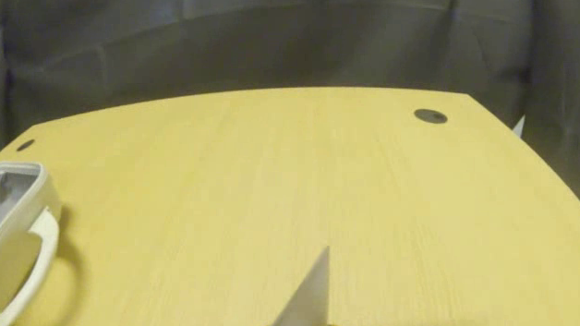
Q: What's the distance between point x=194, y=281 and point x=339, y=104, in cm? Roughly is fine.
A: ~41 centimetres
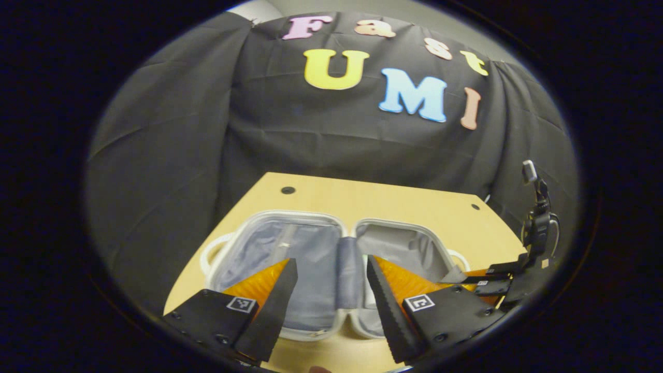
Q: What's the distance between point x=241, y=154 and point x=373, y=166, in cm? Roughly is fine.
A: ~84 centimetres
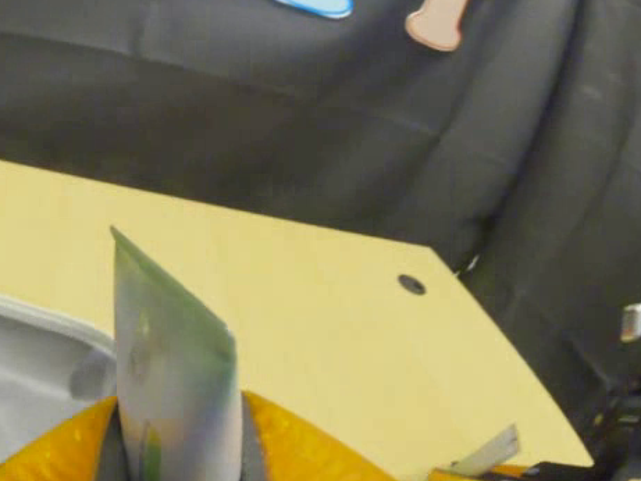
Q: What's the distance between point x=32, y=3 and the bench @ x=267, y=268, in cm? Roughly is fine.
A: ~69 centimetres
